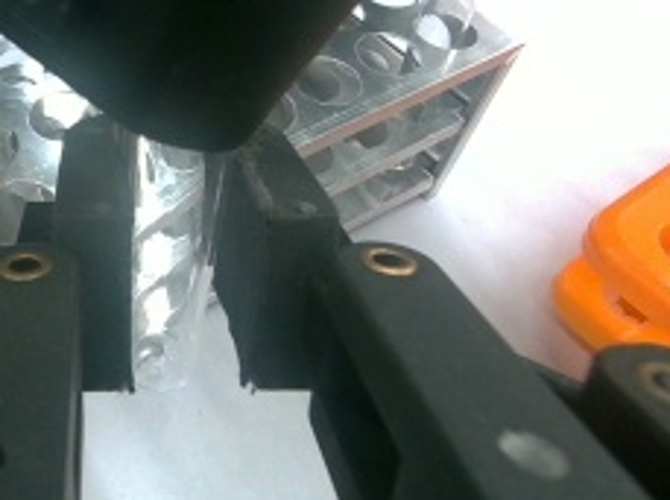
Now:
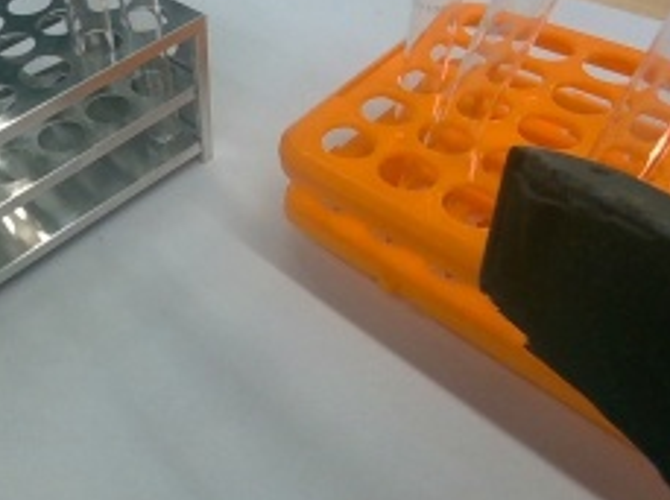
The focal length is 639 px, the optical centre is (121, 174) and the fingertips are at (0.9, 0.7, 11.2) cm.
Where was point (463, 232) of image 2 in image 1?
out of view
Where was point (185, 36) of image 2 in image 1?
[489, 66]
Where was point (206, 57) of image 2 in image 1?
[494, 93]
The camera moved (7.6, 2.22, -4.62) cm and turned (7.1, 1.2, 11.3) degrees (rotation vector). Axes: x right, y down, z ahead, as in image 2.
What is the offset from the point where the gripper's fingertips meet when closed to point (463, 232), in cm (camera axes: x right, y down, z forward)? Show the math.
In image 1: out of view, so can't triangulate
Estimated depth ≈ 18.3 cm
Right of the camera = (x − centre x) × depth ÷ focal length = (463 − 121) × 18.3 ÷ 639 = 9.8 cm
Down from the camera = (y − centre y) × depth ÷ focal length = (232 − 174) × 18.3 ÷ 639 = 1.7 cm
From the fingertips = (right, down, depth) − fingertips = (9.8, 1.7, 18.3) − (0.9, 0.7, 11.2) = (8.9, 1.0, 7.1) cm
Would closing now pinch that exact spot? no
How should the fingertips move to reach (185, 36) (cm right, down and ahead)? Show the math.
In image 1: (489, 66)
Lens distortion: small
With the camera's turn undone = (489, 66) rotated by (-7.1, -1.2, -11.3) degrees = (445, 80)
Parallax in x = 445 − 185 = 260 px
Pixels from centre = 445 − 121 = 324 px
Depth = (focal length × move right − pixels from centre × move ahead) ÷ parallax = (639 × 7.6 − 324 × (-4.62)) ÷ 260 = (4856.4 − (-1496.88)) ÷ 260 = 6353.28 ÷ 260 = 24.4 cm
Right of the camera = (x − centre x) × depth ÷ focal length = (185 − 121) × 24.4 ÷ 639 = 2.4 cm
Down from the camera = (y − centre y) × depth ÷ focal length = (36 − 174) × 24.4 ÷ 639 = -5.3 cm
From the fingertips = (right, down, depth) − fingertips = (2.4, -5.3, 24.4) − (0.9, 0.7, 11.2) = (1.5, -6.0, 13.2) cm
Would closing now pinch that exact spot? no
